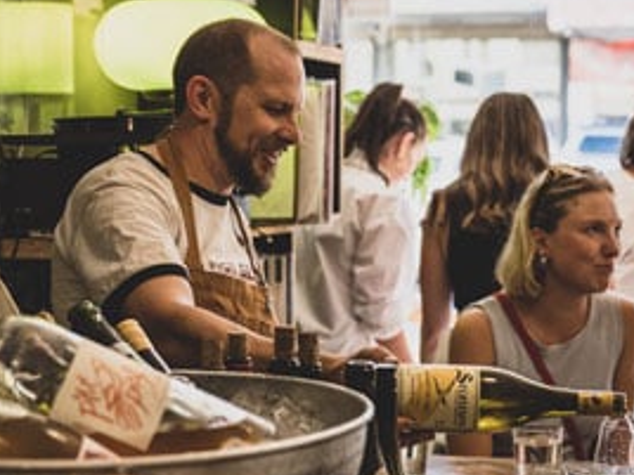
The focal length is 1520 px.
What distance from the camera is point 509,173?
4726mm

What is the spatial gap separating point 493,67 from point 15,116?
4663 millimetres

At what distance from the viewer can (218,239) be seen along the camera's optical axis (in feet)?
10.1

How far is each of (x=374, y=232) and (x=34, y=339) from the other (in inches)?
144

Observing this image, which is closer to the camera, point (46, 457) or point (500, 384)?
point (46, 457)

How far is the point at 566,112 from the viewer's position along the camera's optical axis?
8692mm

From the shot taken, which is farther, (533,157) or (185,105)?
(533,157)

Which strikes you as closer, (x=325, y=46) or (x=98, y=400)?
(x=98, y=400)

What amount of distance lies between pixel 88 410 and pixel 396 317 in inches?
150

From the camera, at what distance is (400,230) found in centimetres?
493

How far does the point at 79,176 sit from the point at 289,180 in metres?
1.16

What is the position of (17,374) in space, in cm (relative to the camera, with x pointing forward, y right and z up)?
(126, -24, -11)

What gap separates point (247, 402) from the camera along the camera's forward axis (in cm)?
159

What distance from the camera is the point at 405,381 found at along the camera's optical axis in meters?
1.76

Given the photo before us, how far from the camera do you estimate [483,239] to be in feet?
15.4

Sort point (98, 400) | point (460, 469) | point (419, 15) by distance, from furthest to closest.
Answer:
point (419, 15) > point (460, 469) > point (98, 400)

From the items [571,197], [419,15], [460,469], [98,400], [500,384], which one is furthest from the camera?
[419,15]

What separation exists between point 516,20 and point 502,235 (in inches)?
131

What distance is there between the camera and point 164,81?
3.57 meters

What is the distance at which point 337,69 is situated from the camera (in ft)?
15.2

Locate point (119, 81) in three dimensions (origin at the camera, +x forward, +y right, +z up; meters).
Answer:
(3.60, -0.46, 0.37)

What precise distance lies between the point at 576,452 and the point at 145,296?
2.93 feet

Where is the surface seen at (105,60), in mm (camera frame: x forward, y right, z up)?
(3572, -490, 412)
